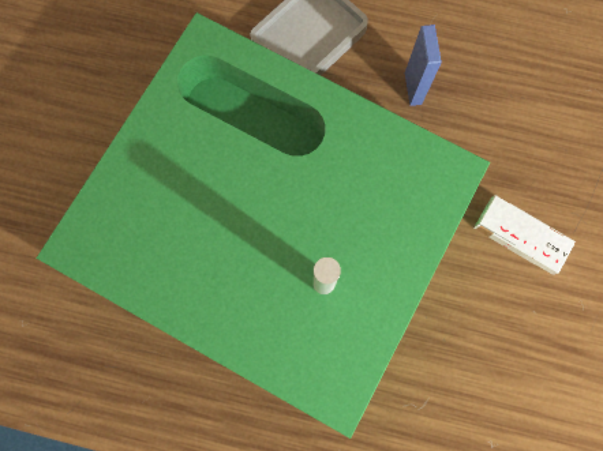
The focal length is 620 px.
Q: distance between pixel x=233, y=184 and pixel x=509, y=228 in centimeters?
17.9 cm

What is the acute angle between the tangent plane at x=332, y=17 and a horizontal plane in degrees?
0 deg

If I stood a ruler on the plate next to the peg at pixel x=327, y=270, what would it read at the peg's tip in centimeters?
6.1 cm

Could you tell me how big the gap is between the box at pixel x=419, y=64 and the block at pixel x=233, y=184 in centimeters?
3.2 cm

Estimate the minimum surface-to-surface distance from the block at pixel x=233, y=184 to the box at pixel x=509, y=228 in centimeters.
1.6 cm

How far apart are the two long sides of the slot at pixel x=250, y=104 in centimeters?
3.4 cm

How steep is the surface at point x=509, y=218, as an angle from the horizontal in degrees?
0 deg

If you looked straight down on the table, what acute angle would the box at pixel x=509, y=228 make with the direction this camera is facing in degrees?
54 deg

